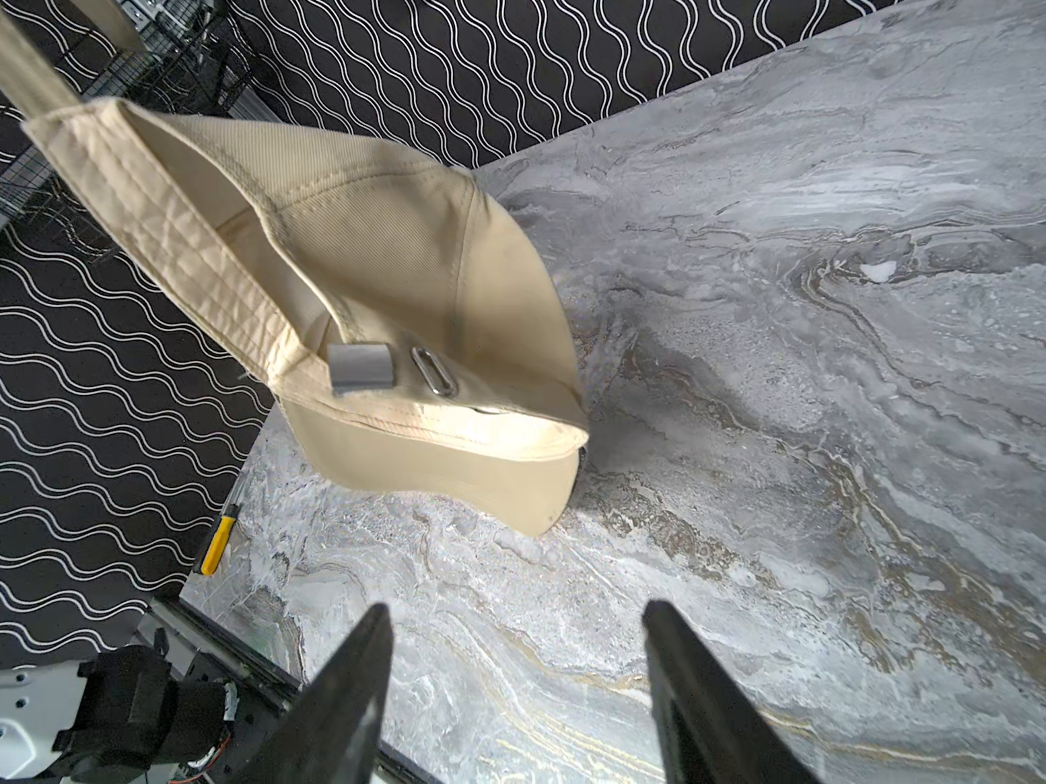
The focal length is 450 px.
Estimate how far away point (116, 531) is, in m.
0.65
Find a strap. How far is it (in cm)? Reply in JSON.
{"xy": [38, 89], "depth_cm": 13.5}
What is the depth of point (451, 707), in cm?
35.8
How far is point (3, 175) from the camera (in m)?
0.55
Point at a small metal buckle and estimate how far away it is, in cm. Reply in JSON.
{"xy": [428, 361], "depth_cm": 19.8}
